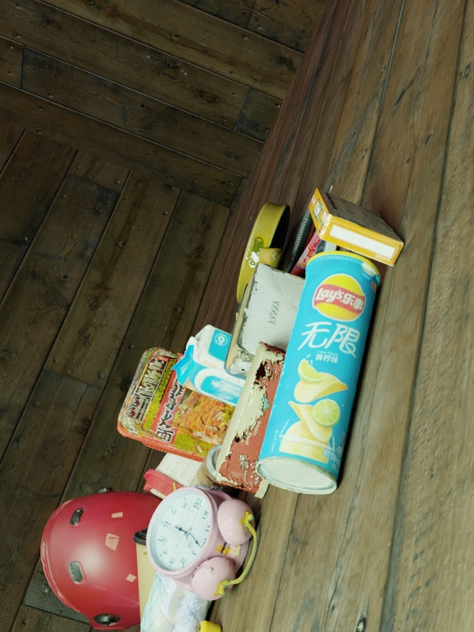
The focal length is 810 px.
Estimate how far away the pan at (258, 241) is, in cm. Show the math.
Opposite edges: (273, 203), (240, 302)
True span parallel to the image plane ≈ 17.6 cm
Span in the image = √((273 - 240)² + (302 - 203)²) = 104 px
Distance = focal length × true span / span in the image = 810 × 17.6 / 104 = 137.1 cm
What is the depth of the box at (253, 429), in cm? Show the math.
Opposite edges: (260, 343), (239, 489)
True span parallel to the image plane ≈ 17.4 cm
Span in the image = √((260 - 239)² + (489 - 343)²) = 148 px
Distance = focal length × true span / span in the image = 810 × 17.4 / 148 = 95.2 cm
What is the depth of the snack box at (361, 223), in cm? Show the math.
Opposite edges: (308, 207), (403, 248)
True span parallel to the image plane ≈ 10.3 cm
Span in the image = √((403 - 308)² + (248 - 207)²) = 103 px
Distance = focal length × true span / span in the image = 810 × 10.3 / 103 = 81.0 cm
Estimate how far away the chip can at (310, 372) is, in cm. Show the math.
Opposite edges: (352, 252), (292, 492)
True span parallel to the image plane ≈ 21.8 cm
Span in the image = √((352 - 292)² + (492 - 252)²) = 247 px
Distance = focal length × true span / span in the image = 810 × 21.8 / 247 = 71.5 cm
